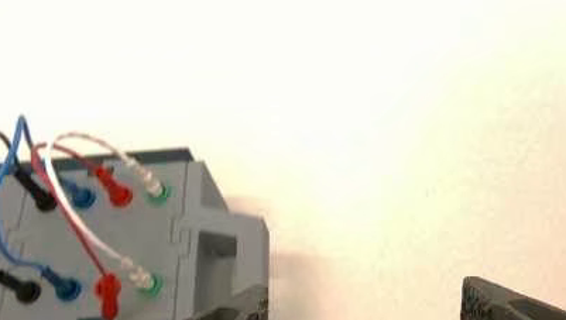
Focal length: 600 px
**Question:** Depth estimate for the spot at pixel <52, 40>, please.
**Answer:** 22.3 in

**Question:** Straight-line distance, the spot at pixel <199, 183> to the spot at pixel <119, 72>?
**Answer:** 8.5 in

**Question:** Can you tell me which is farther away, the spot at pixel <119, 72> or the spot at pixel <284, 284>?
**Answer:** the spot at pixel <119, 72>

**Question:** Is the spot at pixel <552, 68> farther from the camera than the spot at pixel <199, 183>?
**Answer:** yes

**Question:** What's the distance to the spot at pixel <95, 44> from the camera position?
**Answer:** 21.9 in

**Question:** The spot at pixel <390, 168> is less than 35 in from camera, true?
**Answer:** yes

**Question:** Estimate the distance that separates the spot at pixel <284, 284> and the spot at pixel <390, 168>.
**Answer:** 4.5 in

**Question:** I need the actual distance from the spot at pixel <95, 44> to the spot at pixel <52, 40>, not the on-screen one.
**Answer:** 1.7 in

